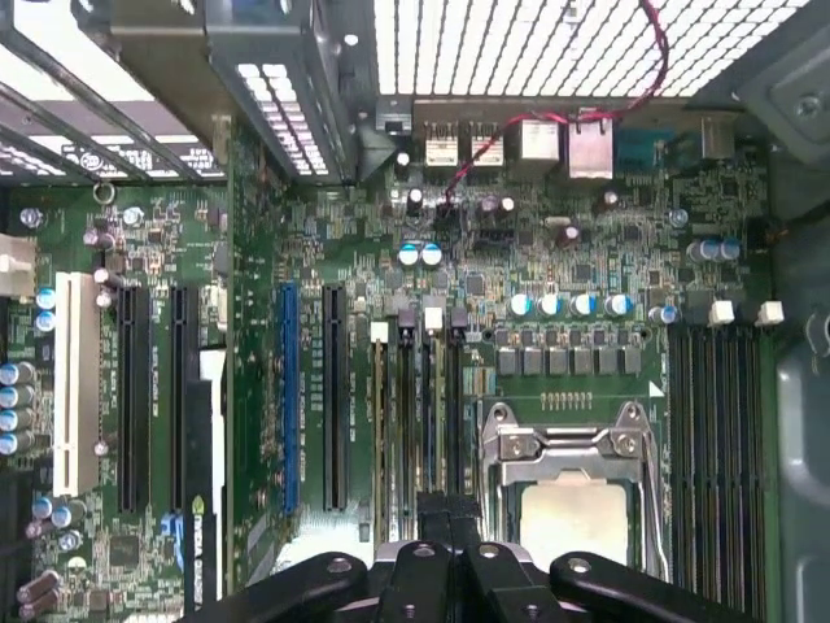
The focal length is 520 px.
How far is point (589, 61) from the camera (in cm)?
15.8
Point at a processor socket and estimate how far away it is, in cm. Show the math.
Position in the image: (571, 487)
Edges: (480, 490), (660, 490)
Span in the image = 660 − 480 = 180 px
True span ≈ 7.5 cm
Distance = focal length × true span ÷ span in the image = 520 × 7.5 ÷ 180 = 21.7 cm
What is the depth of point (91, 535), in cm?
20.7
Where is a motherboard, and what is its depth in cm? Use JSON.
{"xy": [544, 248], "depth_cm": 21.6}
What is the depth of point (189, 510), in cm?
14.1
